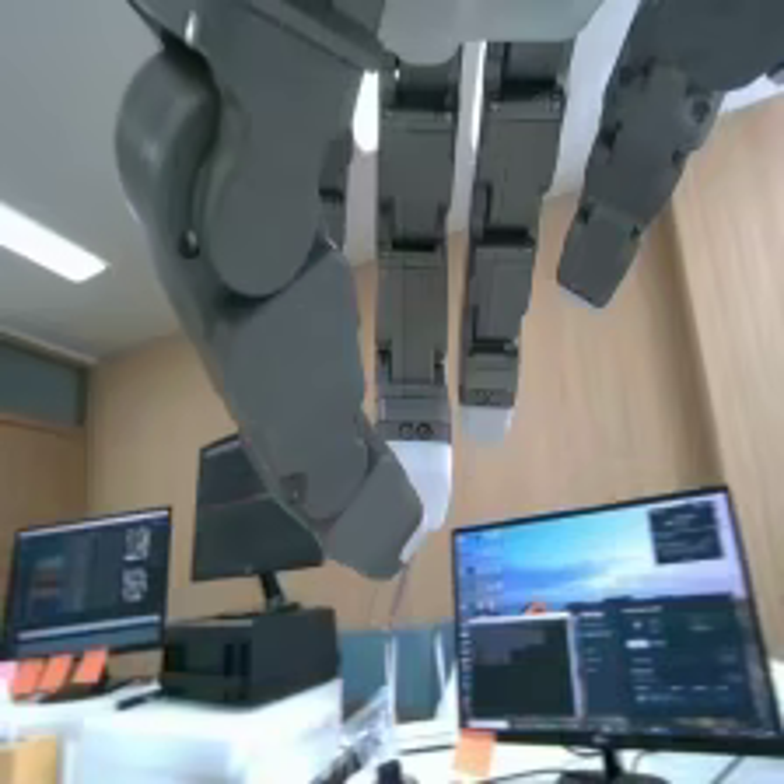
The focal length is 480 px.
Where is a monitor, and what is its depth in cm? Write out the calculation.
Location: (635, 624)
Opposite edges: (460, 662), (754, 617)
Size in the image = √((754 − 460)² + (662 − 617)²) = 297 px
Real size ≈ 52.2 cm
Distance = focal length × real size / size in the image = 480 × 52.2 / 297 = 84.4 cm
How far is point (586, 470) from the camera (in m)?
2.556
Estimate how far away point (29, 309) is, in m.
3.689
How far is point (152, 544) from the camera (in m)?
1.505
